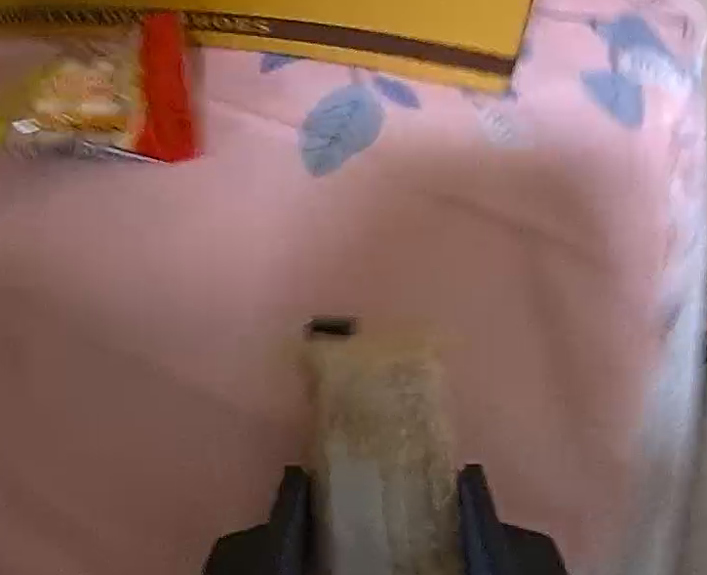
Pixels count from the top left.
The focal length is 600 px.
Pixel (x=95, y=196) has a depth from the camera of 0.176 m.
Pixel (x=436, y=193) appears at a camera distance of 0.179 m.
The 3D distance between pixel (x=286, y=244) and pixel (x=147, y=101) comes to 0.070 m.
Out of pixel (x=363, y=137) and pixel (x=286, y=244), the one further from the camera is pixel (x=363, y=137).
The depth of pixel (x=649, y=158) is 0.194 m.
The z-distance from the camera to pixel (x=537, y=465) is 0.132 m.
